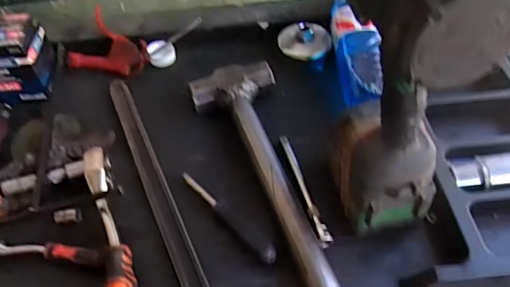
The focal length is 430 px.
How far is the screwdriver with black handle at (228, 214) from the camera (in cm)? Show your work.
Edges: (184, 172), (274, 261)
Real size across the line of sight ≈ 13.8 cm
Size in the image = √((274 − 184)² + (261 − 172)²) = 127 px
Depth = focal length × real size / size in the image = 430 × 13.8 / 127 = 46.7 cm
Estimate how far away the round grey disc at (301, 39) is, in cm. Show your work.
Edges: (277, 41), (331, 41)
Real size across the line of sight ≈ 7.8 cm
Size in the image = 331 − 277 = 54 px
Depth = focal length × real size / size in the image = 430 × 7.8 / 54 = 62.1 cm
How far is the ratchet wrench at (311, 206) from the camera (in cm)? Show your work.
Edges: (284, 135), (328, 246)
Real size across the line of sight ≈ 13.3 cm
Size in the image = √((328 − 284)² + (246 − 135)²) = 119 px
Depth = focal length × real size / size in the image = 430 × 13.3 / 119 = 48.1 cm
